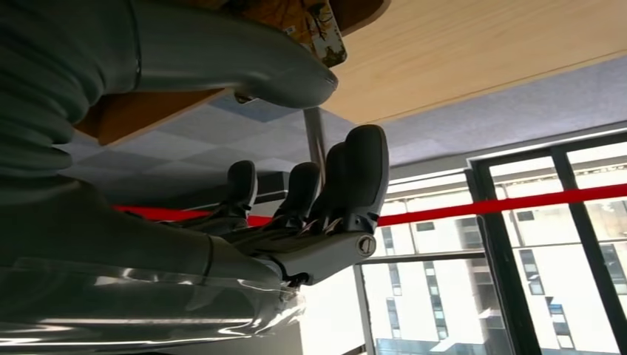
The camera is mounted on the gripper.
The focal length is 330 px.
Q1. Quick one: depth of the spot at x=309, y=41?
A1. About 13.5 cm

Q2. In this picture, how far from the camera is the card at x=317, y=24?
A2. About 13.1 cm

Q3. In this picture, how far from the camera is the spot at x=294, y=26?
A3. About 13.6 cm

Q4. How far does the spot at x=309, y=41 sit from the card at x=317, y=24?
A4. About 0.7 cm

